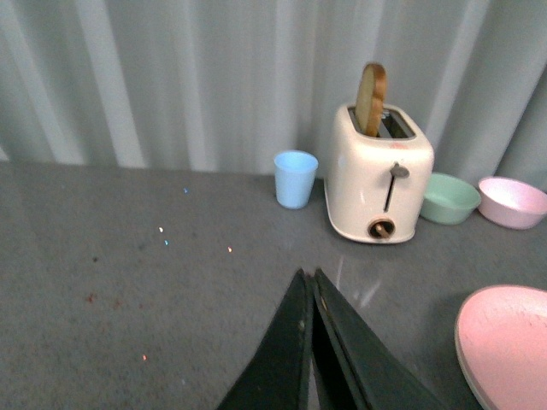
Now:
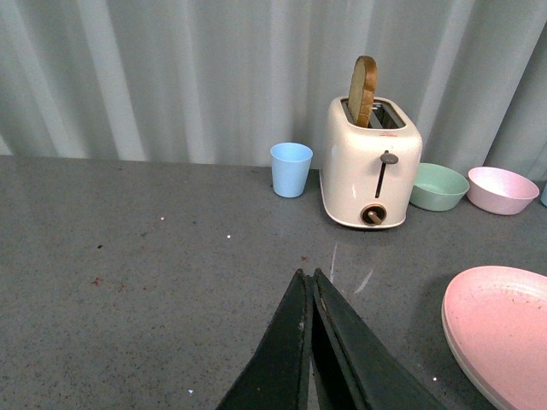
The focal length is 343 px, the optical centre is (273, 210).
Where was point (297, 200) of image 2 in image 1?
[301, 211]
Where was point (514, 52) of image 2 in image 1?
[529, 60]
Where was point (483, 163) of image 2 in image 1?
[494, 173]
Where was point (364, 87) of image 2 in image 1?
[373, 96]
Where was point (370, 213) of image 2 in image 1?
[378, 228]
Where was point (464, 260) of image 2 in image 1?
[477, 278]
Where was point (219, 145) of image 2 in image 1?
[221, 153]
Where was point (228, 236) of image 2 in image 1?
[229, 249]
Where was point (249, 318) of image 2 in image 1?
[250, 340]
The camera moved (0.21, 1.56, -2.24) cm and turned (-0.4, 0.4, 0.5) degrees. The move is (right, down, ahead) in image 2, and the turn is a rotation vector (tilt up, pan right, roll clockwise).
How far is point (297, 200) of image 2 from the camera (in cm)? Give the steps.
Same point in image 1: (301, 211)
Lens distortion: small
With the camera's turn undone = (301, 211) rotated by (0.4, -0.4, -0.5) degrees = (299, 208)
Parallax in y = 208 - 200 = 8 px, too small to triangulate
Depth ≈ 63.9 cm
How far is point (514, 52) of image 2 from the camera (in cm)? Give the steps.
Same point in image 1: (529, 60)
Lens distortion: small
With the camera's turn undone = (529, 60) rotated by (0.4, -0.4, -0.5) degrees = (525, 56)
Parallax in x = 525 - 514 = 11 px
Pixels from centre = 525 - 273 = 252 px
Depth = (focal length · move right - pixels from centre · move ahead) / parallax = (343 · 0.21 - 252 · (-2.24)) / 11 = (72.03 - (-564.48)) / 11 = 636.51 / 11 = 57.9 cm
